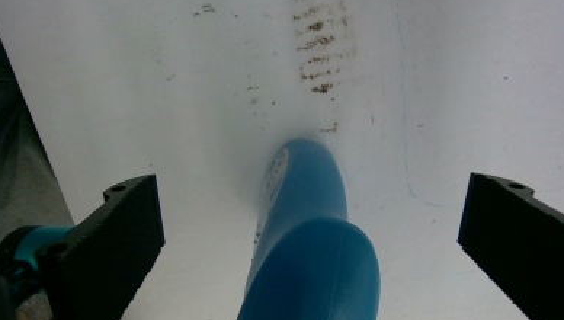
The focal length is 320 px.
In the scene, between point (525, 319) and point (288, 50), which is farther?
point (525, 319)

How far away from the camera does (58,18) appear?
0.759 feet

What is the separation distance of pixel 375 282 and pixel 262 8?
20.0 centimetres

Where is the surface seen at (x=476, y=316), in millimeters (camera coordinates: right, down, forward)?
(191, 154, 309)

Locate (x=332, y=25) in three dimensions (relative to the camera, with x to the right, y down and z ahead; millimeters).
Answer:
(37, -98, 233)

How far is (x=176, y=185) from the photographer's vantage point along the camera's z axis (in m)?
0.270

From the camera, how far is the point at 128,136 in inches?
10.13

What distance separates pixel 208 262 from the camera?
0.292 m

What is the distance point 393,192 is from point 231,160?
5.51 inches

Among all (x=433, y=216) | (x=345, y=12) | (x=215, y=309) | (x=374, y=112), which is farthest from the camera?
(x=215, y=309)

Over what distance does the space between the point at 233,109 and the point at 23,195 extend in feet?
0.819

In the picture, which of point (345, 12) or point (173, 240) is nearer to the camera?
point (345, 12)

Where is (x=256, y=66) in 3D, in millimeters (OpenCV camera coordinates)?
(-19, -71, 241)

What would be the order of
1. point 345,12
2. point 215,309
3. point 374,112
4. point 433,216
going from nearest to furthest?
point 345,12, point 374,112, point 433,216, point 215,309

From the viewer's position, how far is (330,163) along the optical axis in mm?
226

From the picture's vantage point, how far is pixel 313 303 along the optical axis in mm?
96

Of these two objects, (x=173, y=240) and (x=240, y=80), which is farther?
(x=173, y=240)

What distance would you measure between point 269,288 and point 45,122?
25.4cm

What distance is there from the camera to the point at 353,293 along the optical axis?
0.101 m

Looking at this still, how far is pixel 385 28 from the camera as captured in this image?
0.234 metres

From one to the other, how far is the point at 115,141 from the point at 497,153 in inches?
12.44

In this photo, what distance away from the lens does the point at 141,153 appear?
26.2 cm
